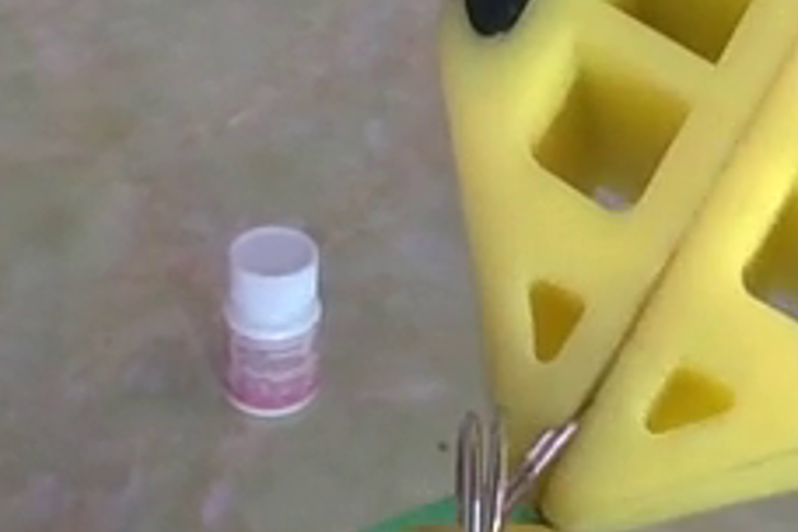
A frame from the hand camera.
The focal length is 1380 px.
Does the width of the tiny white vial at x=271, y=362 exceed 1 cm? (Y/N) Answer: Y
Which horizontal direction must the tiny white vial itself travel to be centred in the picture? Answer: Right
